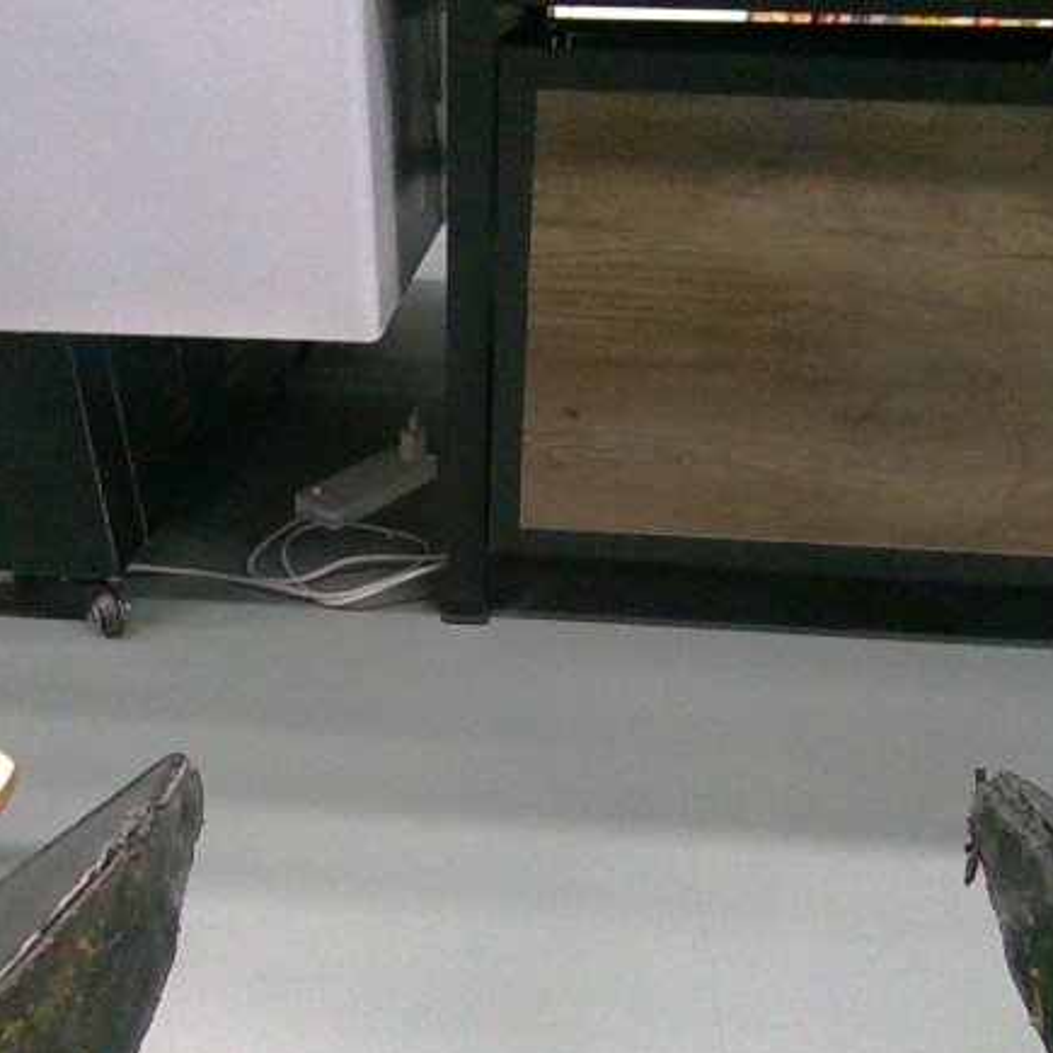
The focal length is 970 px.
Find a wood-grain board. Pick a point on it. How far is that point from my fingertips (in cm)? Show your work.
Where the fingertips would meet: pixel (581, 796), depth ≈ 10.2 cm
Wood-grain board: pixel (824, 320), depth ≈ 90.4 cm
Ahead = object depth - fingertip depth = 90.4 - 10.2 = 80.2 cm
Right of the fingertips ≈ 29.8 cm
Down from the fingertips ≈ -27.7 cm
Distance = √(ahead² + right² + down²) = √(80.2² + 29.8² + (-27.7)²) = 89.9 cm
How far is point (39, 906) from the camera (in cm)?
7.2
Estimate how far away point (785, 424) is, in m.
0.96
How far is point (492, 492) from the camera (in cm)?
100.5
